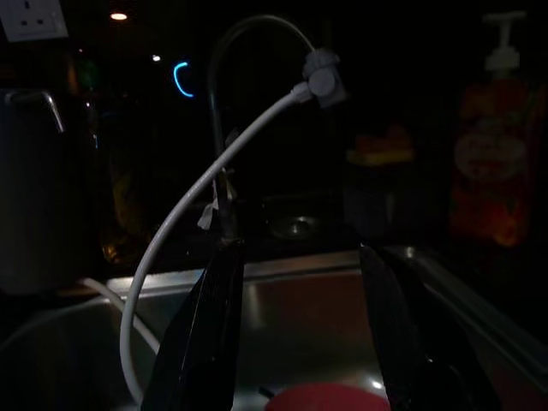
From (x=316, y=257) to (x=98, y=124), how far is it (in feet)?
1.099

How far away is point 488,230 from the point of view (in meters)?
0.429

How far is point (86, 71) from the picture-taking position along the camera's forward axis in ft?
1.448

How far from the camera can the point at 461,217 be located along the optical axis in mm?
450

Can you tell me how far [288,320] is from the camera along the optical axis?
0.462 metres

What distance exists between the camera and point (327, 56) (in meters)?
0.368

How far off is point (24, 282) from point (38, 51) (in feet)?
1.069

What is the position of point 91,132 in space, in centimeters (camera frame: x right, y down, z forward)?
(-23.4, -9.1, 43.7)

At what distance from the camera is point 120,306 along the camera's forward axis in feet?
1.442

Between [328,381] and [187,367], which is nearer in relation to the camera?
[187,367]

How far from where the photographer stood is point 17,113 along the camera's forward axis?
0.358m

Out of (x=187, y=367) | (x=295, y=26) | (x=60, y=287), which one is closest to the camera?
(x=187, y=367)

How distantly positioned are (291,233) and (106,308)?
0.271 metres

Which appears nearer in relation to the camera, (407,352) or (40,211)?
(407,352)

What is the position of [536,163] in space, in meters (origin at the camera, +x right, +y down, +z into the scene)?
(0.309, -0.047, 0.401)

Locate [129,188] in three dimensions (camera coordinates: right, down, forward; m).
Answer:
(-0.200, -0.020, 0.474)

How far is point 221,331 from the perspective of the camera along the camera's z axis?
0.071 m

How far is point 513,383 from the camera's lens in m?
0.286

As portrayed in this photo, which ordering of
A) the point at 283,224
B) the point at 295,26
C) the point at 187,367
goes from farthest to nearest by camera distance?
1. the point at 283,224
2. the point at 295,26
3. the point at 187,367

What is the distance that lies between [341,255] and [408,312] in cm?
40.7

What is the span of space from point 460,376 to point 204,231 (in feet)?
1.690

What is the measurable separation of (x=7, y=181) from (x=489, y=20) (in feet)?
1.844

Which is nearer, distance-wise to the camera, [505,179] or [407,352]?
[407,352]
